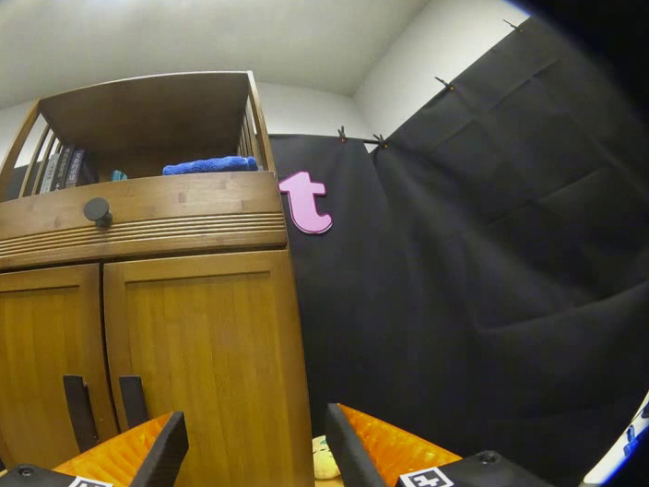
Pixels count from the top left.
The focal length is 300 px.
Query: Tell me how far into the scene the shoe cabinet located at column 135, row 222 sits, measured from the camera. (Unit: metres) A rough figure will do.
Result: Depth: 0.38 metres.
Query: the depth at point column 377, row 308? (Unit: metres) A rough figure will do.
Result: Somewhere near 1.11 metres.
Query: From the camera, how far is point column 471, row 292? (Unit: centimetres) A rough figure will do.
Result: Estimated at 90 centimetres.
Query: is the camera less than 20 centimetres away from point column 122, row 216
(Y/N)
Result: N
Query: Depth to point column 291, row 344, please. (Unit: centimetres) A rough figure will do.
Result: Estimated at 39 centimetres.
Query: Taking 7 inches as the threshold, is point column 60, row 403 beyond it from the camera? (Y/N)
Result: Y
